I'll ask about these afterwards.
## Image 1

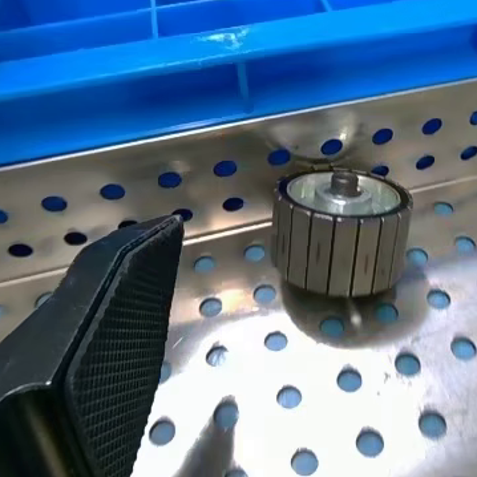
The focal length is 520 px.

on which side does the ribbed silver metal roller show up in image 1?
right
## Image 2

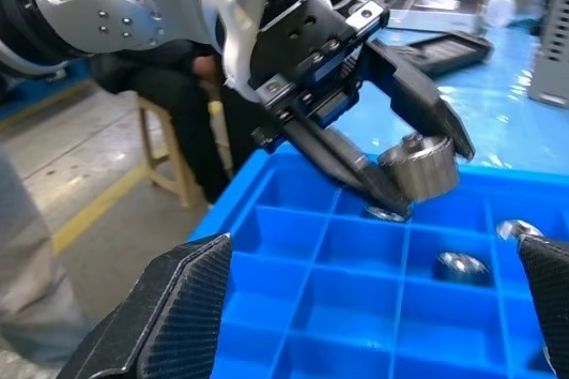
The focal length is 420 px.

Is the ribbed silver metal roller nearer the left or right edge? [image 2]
right
